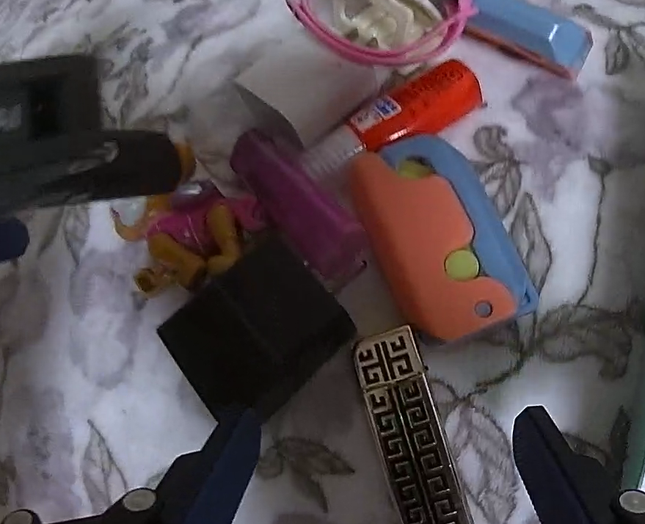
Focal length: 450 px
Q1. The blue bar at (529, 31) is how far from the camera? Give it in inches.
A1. About 5.5 in from the camera.

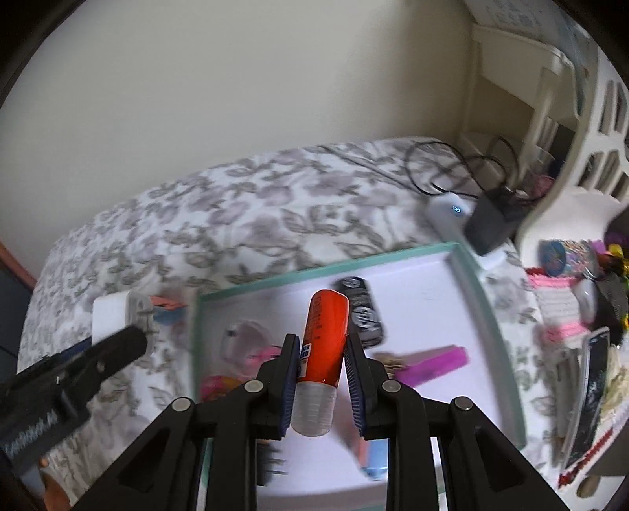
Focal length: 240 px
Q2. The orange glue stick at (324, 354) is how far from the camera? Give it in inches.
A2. About 4.2 in from the camera.

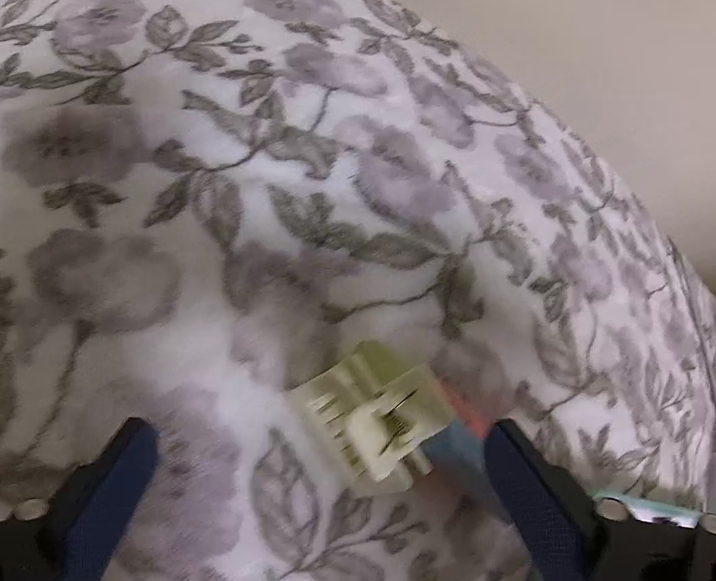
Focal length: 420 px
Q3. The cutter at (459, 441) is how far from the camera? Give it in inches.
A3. About 5.6 in from the camera.

